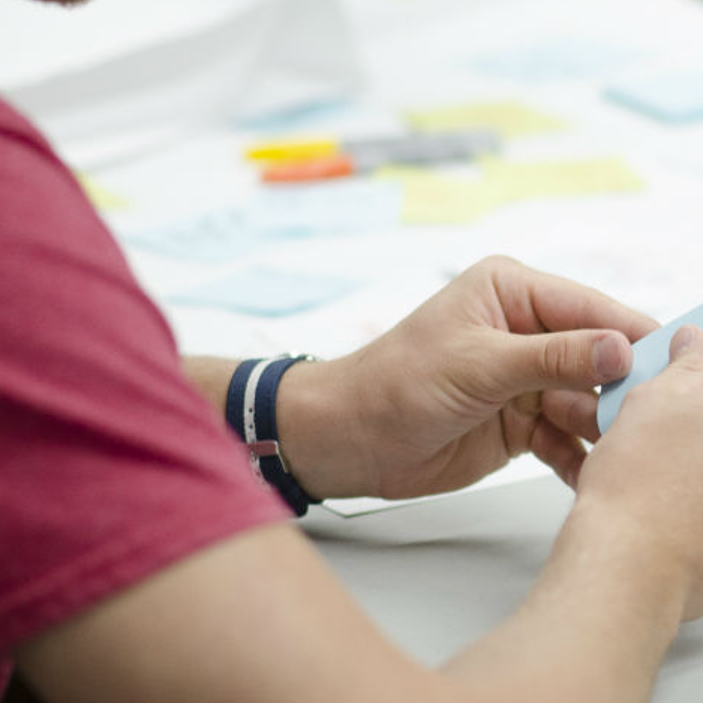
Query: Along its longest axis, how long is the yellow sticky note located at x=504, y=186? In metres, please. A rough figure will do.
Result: 0.1 meters
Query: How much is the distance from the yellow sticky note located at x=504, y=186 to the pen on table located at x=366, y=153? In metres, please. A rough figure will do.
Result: 0.1 meters
